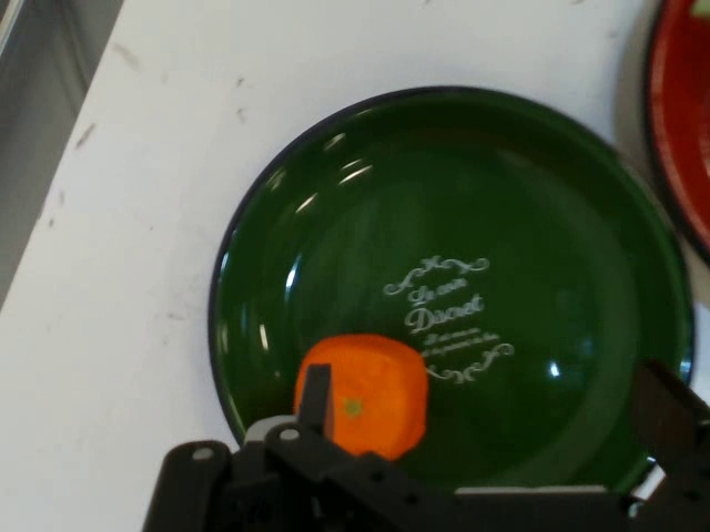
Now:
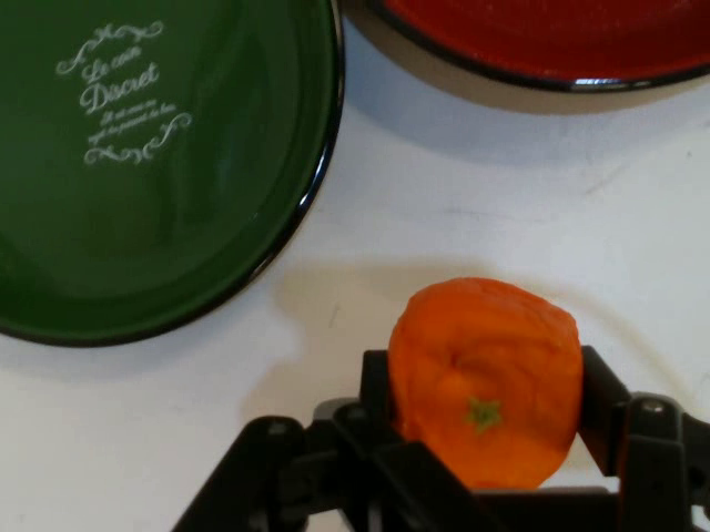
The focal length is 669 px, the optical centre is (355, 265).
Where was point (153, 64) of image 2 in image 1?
[478, 296]
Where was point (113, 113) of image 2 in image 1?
[437, 336]
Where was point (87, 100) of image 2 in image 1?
[412, 321]
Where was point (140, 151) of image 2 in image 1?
[462, 373]
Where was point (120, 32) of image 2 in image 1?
[447, 264]
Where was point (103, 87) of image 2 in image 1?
[429, 311]
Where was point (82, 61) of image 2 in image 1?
[409, 286]
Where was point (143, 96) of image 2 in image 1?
[467, 324]
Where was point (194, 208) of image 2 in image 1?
[516, 435]
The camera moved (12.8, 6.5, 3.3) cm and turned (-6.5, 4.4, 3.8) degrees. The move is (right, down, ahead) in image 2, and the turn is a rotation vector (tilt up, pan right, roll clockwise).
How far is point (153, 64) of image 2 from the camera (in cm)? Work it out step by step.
Match in image 1: (478, 296)
Lens distortion: small
Corrected for the turn = (478, 296) rotated by (6.5, -4.4, -3.8) degrees = (425, 214)
Parallax in x = 425 - 153 = 272 px
Pixels from centre = 425 - 355 = 70 px
Depth = (focal length × move right - pixels from centre × move ahead) / parallax = (669 × 12.8 - 70 × 3.3) / 272 = (8563.2 - 231) / 272 = 8332.2 / 272 = 30.6 cm
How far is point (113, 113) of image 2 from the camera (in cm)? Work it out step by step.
Match in image 1: (437, 336)
Lens distortion: small
Corrected for the turn = (437, 336) rotated by (6.5, -4.4, -3.8) degrees = (387, 256)
Parallax in x = 387 - 113 = 274 px
Pixels from centre = 387 - 355 = 32 px
Depth = (focal length × move right - pixels from centre × move ahead) / parallax = (669 × 12.8 - 32 × 3.3) / 274 = (8563.2 - 105.6) / 274 = 8457.6 / 274 = 30.9 cm
